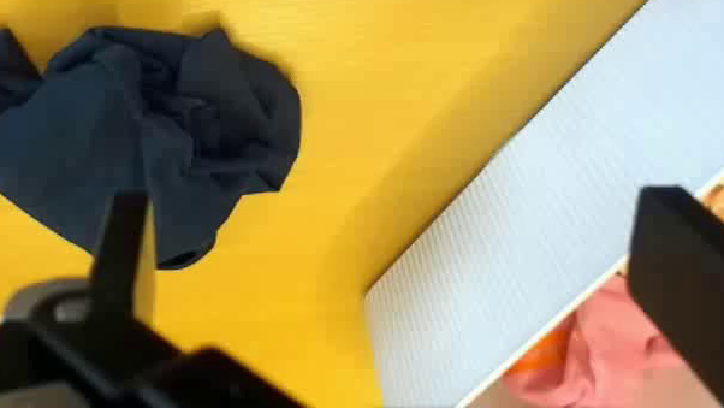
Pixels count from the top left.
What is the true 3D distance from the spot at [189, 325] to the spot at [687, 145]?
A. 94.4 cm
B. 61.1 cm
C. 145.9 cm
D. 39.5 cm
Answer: D. 39.5 cm
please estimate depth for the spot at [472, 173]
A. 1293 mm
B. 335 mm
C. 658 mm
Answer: C. 658 mm
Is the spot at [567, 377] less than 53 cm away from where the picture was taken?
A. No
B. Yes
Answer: A. No
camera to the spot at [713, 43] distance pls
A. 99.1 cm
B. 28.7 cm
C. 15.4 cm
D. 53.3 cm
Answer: D. 53.3 cm
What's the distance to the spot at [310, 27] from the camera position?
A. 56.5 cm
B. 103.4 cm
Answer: A. 56.5 cm
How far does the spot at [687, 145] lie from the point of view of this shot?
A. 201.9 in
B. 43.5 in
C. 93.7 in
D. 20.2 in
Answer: D. 20.2 in
